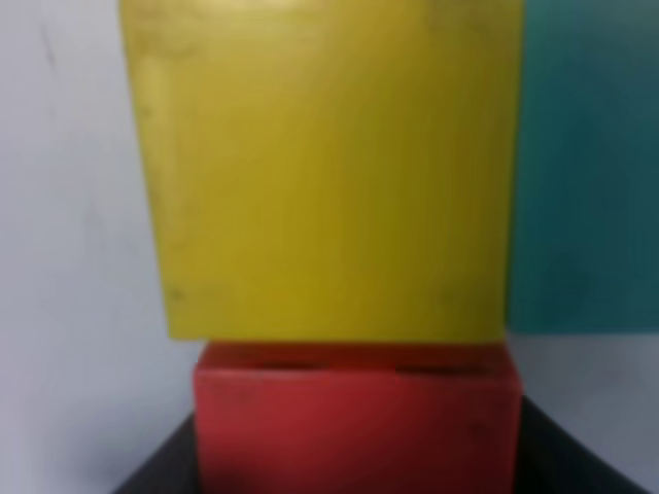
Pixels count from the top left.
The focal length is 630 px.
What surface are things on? They appear to be on a plain, pale grey or whitish surface.
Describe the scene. A blurry close-up shows a yellow block with a teal block to its right, against a pale surface. A red block is at the bottom, just below the yellow one, with dark parts, likely the gripper's, on either side of it.
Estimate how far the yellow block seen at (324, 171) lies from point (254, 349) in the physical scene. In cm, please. 3.2
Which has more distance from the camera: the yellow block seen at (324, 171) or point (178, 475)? point (178, 475)
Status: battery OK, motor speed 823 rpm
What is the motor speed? 823 rpm
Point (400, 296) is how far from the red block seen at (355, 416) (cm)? 2.2
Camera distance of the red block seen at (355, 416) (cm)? 9.4
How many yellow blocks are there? There is one yellow block.
